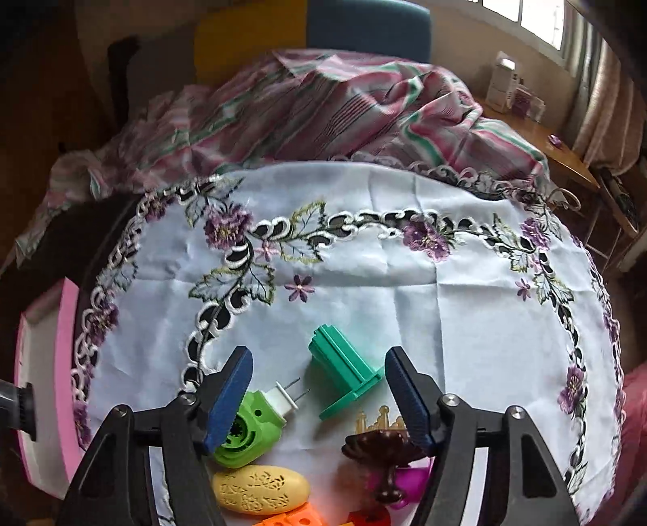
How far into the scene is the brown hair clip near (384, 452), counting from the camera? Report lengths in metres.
0.124 m.
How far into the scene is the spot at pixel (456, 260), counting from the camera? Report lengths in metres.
0.249 m.
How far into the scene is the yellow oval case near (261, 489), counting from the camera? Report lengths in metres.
0.128 m.
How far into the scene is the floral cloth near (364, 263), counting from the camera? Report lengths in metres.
0.250 m.
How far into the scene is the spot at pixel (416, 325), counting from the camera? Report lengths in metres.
0.216 m.
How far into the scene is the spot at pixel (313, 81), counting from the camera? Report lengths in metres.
0.342 m.
